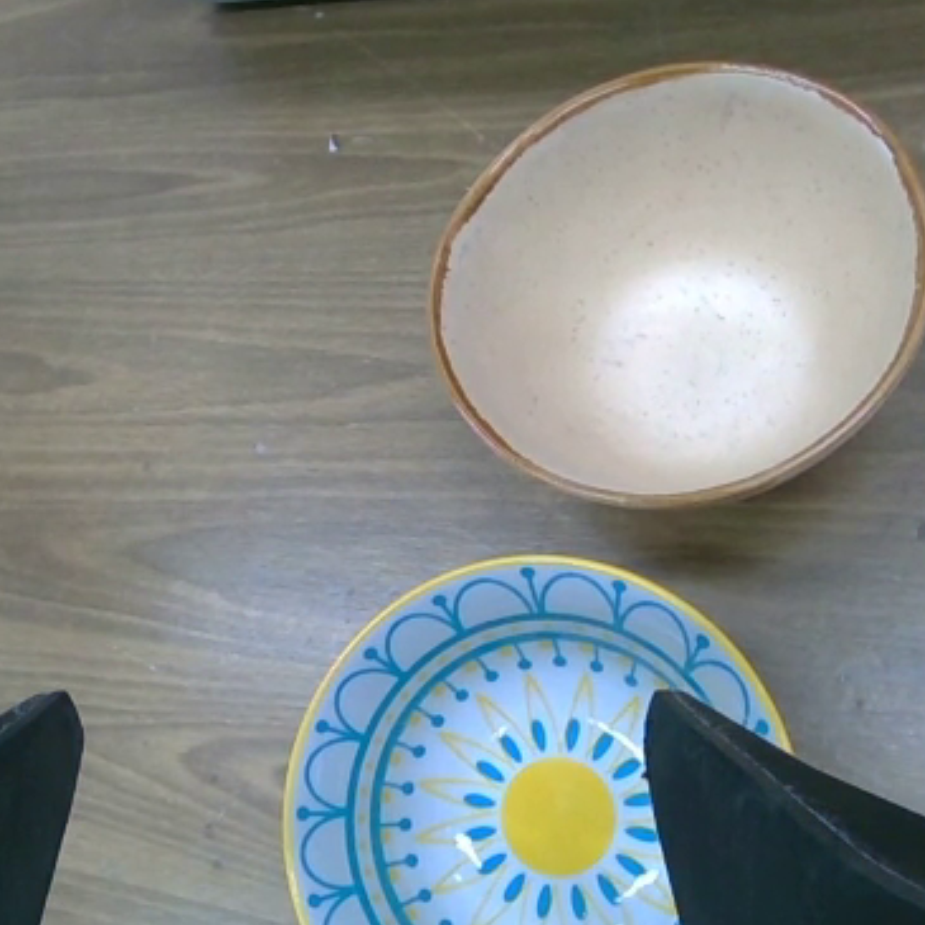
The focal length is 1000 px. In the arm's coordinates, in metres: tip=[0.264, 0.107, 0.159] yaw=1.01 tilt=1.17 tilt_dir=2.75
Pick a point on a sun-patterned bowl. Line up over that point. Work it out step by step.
Sun-patterned bowl: pixel (472, 847)
Spot straight below the gripper: (561, 776)
Offset right in the picture ~ -0.026 m
Offset up in the picture ~ -0.019 m
Picture right, in the arm's axes = (cos(yaw), sin(yaw)) = (cos(1.01), sin(1.01)) = (0.532, 0.847)
Picture up, in the arm's axes = (-sin(yaw), cos(yaw)) = (-0.847, 0.532)
Move = offset right * picture right + offset up * picture up = -0.026 * (0.532, 0.847) + (-0.019) * (-0.847, 0.532) = (0.002, -0.032) m
Goal = tip + move = (0.264, 0.107) + (0.002, -0.032) = (0.266, 0.075) m
Distance to move = sqrt(0.002**2 + (-0.032)**2) = 0.032 m
Lined up already (within 0.02 m)? 0.032 >= 0.02, so no
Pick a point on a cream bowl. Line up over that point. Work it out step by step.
Cream bowl: pixel (685, 277)
Spot straight below the gripper: (561, 776)
Offset right in the picture ~ 0.045 m
Offset up in the picture ~ 0.137 m
Picture right, in the arm's axes = (cos(yaw), sin(yaw)) = (cos(1.01), sin(1.01)) = (0.532, 0.847)
Picture up, in the arm's axes = (-sin(yaw), cos(yaw)) = (-0.847, 0.532)
Move = offset right * picture right + offset up * picture up = 0.045 * (0.532, 0.847) + 0.137 * (-0.847, 0.532) = (-0.092, 0.111) m
Goal = tip + move = (0.264, 0.107) + (-0.092, 0.111) = (0.172, 0.218) m
Distance to move = sqrt((-0.092)**2 + 0.111**2) = 0.144 m
Lined up already (within 0.02 m)? 0.144 >= 0.02, so no
